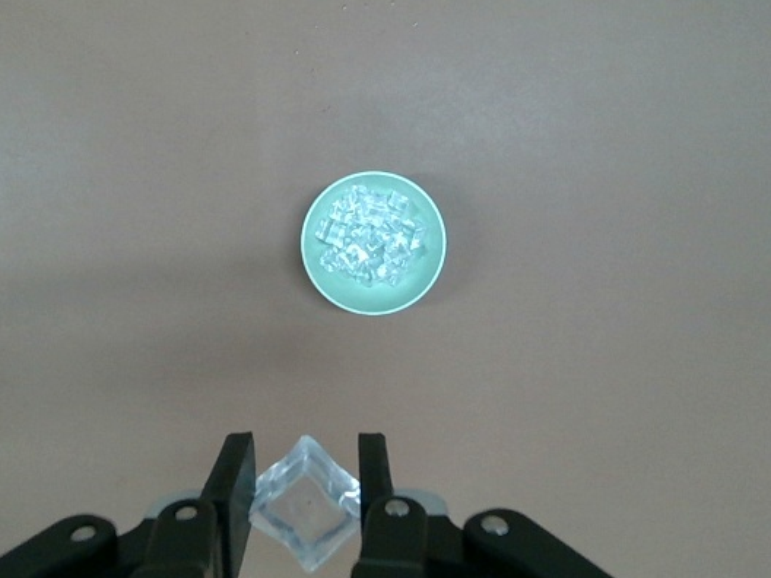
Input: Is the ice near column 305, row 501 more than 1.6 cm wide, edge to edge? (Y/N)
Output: Y
